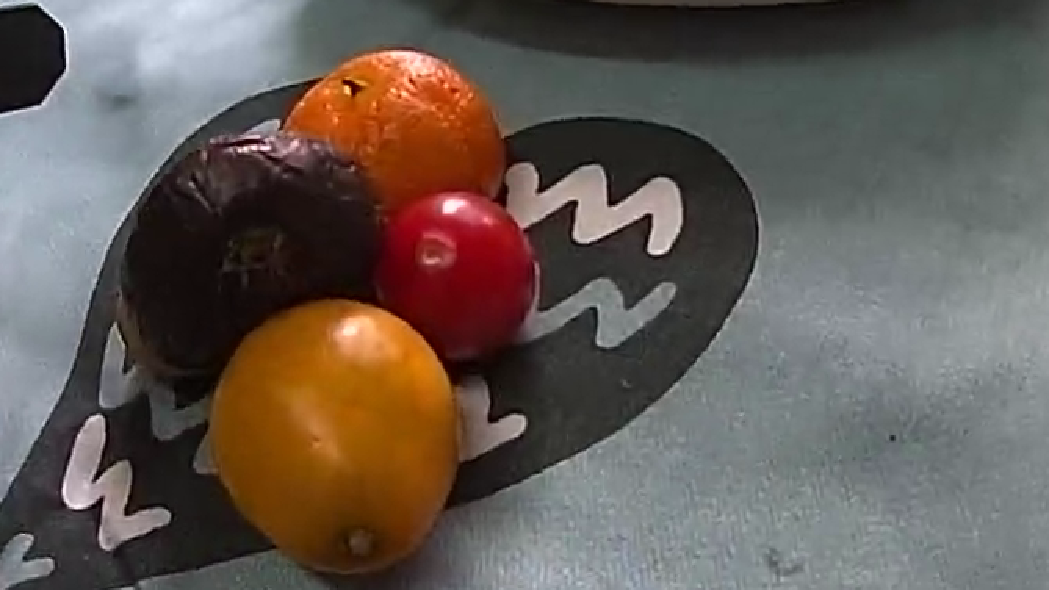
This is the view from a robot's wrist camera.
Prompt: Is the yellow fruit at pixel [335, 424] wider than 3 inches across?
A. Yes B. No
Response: B

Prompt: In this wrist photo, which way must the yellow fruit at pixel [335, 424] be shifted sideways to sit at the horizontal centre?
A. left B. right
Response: B

